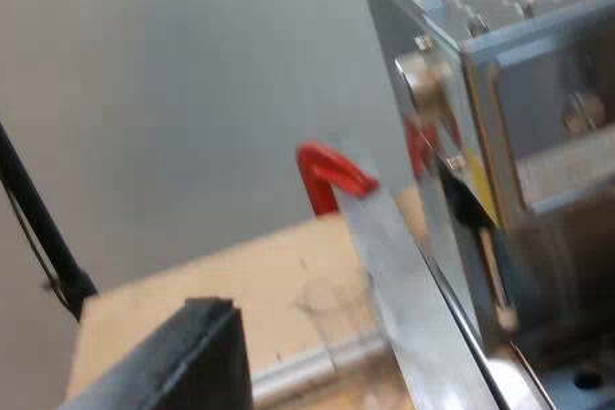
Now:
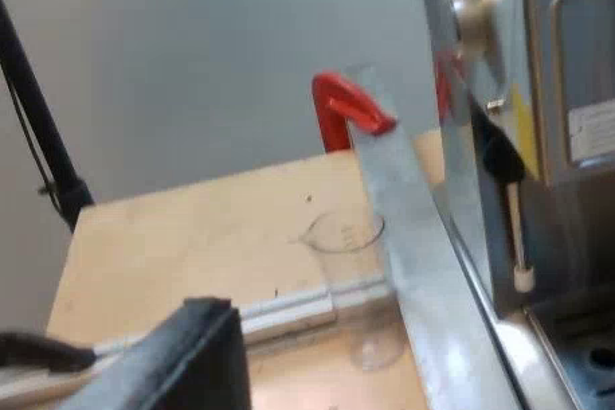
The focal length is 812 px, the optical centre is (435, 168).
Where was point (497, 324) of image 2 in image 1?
[487, 361]
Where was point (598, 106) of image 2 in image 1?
[543, 155]
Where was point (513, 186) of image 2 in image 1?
[485, 232]
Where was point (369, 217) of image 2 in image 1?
[360, 274]
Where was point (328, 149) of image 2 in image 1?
[317, 214]
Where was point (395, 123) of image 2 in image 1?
[377, 183]
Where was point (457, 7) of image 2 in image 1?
[410, 80]
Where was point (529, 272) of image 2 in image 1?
[510, 309]
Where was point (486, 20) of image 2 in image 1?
[438, 90]
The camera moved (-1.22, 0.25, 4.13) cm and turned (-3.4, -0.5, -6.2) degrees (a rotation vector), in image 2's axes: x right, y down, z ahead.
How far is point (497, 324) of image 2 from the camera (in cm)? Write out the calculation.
Same point in image 1: (487, 361)
Lens distortion: small
Corrected for the turn = (487, 361) rotated by (3.4, 0.5, 6.2) degrees = (475, 316)
Parallax in x = 475 - 497 = -22 px
Pixels from centre = 475 - 435 = 40 px
Depth = (focal length * move right - pixels from centre * move ahead) / parallax = (812 * (-1.22) - 40 * 4.13) / (-22) = (-990.64 - 165.2) / (-22) = -1155.84 / (-22) = 52.5 cm
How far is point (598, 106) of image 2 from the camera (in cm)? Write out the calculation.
Same point in image 1: (543, 155)
Lens distortion: small
Corrected for the turn = (543, 155) rotated by (3.4, 0.5, 6.2) degrees = (554, 119)
Parallax in x = 554 - 598 = -44 px
Pixels from centre = 554 - 435 = 119 px
Depth = (focal length * move right - pixels from centre * move ahead) / parallax = (812 * (-1.22) - 119 * 4.13) / (-44) = (-990.64 - 491.47) / (-44) = -1482.11 / (-44) = 33.7 cm
